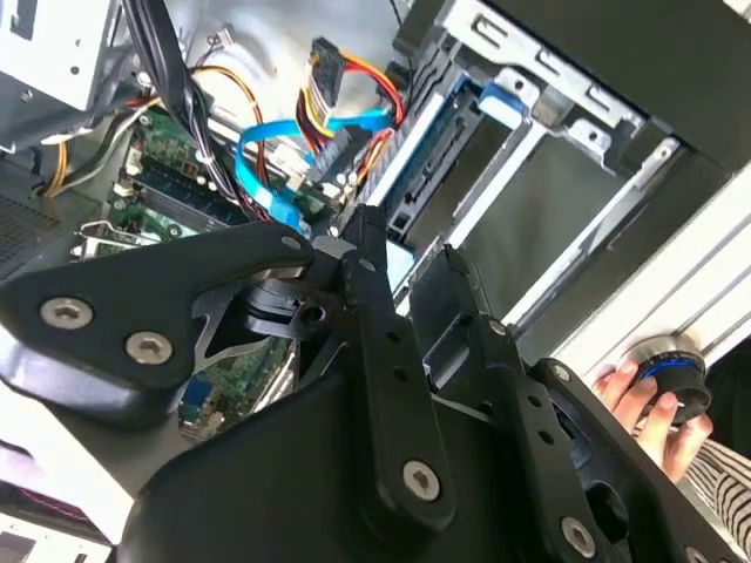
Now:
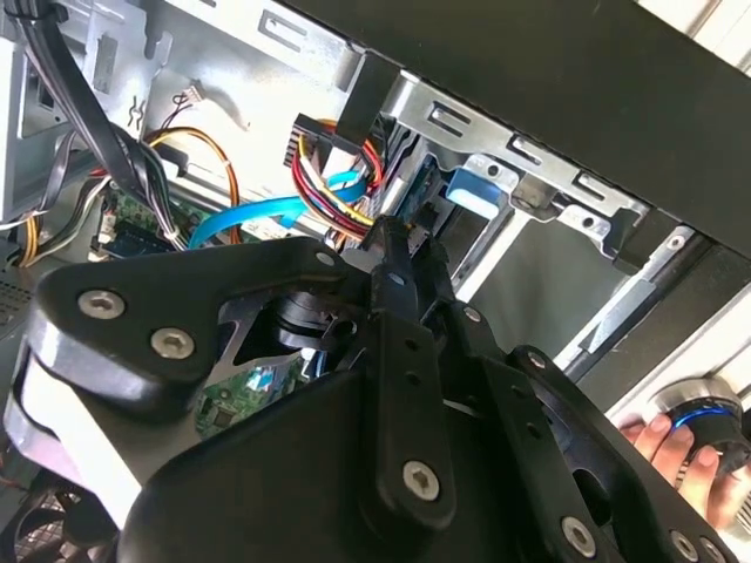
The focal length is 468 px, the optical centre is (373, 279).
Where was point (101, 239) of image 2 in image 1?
[129, 171]
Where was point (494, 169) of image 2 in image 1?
[520, 84]
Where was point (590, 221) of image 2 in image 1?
[595, 135]
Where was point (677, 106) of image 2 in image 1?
[673, 28]
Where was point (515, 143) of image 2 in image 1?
[542, 57]
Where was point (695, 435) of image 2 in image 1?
[659, 384]
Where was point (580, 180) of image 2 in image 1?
[591, 92]
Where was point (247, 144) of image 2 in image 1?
[272, 89]
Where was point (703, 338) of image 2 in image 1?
[673, 296]
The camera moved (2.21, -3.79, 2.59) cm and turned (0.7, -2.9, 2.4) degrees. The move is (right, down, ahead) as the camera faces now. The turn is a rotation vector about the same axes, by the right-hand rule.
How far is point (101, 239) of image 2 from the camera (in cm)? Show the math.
Same point in image 1: (129, 171)
Lens distortion: small
With the camera's turn undone = (129, 171) rotated by (-0.7, 2.9, -2.4) degrees = (155, 189)
Shift in x = 155 - 101 = 54 px
Pixels from centre = 155 - 373 = -218 px
Depth = (focal length * move right - pixels from centre * move ahead) / shift = (468 * 2.21 - (-218) * 2.59) / 54 = (1034.28 - (-564.62)) / 54 = 1598.9 / 54 = 29.6 cm
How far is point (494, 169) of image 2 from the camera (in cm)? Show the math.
Same point in image 1: (520, 84)
Lens distortion: small
With the camera's turn undone = (520, 84) rotated by (-0.7, 2.9, -2.4) degrees = (537, 81)
Shift in y = 81 - 169 = -88 px
Pixels from centre = 81 - 279 = -198 px
Depth = (focal length * move down - pixels from centre * move ahead) / shift = (468 * (-3.79) - (-198) * 2.59) / (-88) = (-1773.72 - (-512.82)) / (-88) = -1260.9 / (-88) = 14.3 cm
